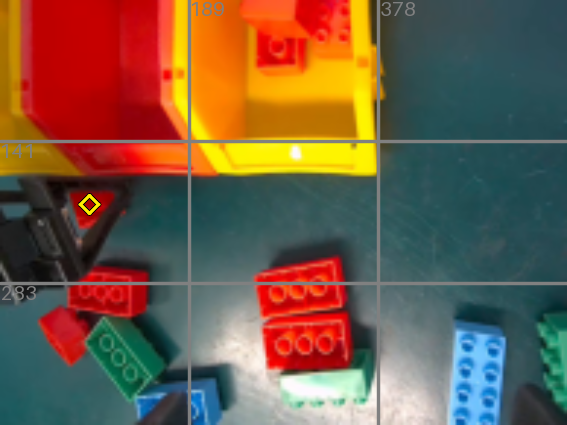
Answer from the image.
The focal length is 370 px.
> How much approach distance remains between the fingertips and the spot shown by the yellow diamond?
198 mm
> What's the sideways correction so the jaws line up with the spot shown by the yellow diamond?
left 189 mm
